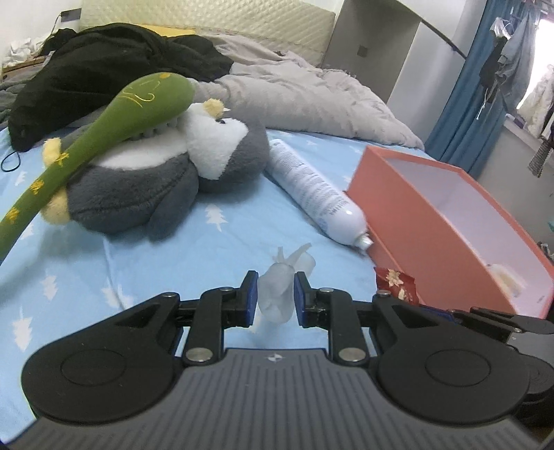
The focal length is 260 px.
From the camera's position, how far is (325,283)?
0.971ft

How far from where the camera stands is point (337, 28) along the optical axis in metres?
1.588

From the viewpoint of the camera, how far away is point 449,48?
142.7 cm

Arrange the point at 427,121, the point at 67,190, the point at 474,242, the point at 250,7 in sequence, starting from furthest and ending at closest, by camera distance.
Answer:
the point at 427,121, the point at 250,7, the point at 474,242, the point at 67,190

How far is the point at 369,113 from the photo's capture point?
35.48 inches

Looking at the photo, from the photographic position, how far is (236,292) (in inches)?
4.26

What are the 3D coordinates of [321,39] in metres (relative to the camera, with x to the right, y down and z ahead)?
(0.348, -1.355, 1.612)

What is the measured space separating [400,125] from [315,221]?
844 millimetres

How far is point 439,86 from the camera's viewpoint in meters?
1.703

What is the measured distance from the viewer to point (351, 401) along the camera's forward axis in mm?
43

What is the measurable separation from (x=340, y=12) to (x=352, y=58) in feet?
1.406

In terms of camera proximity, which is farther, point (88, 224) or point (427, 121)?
point (427, 121)

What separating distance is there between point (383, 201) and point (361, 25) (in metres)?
2.069

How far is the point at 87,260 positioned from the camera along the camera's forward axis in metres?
0.220

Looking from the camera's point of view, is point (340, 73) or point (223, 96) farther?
point (340, 73)

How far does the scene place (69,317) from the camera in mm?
169

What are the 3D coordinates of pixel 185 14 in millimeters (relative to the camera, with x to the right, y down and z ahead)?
(-590, -1323, 1226)

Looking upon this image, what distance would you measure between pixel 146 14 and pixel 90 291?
1.789 meters

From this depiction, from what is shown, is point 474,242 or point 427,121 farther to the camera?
point 427,121

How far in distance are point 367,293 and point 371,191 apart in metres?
0.147

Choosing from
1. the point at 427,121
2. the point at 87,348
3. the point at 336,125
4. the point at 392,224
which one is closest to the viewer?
the point at 87,348

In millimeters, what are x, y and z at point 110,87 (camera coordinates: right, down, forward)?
(-313, -246, 371)

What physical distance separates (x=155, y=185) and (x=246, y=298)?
200mm
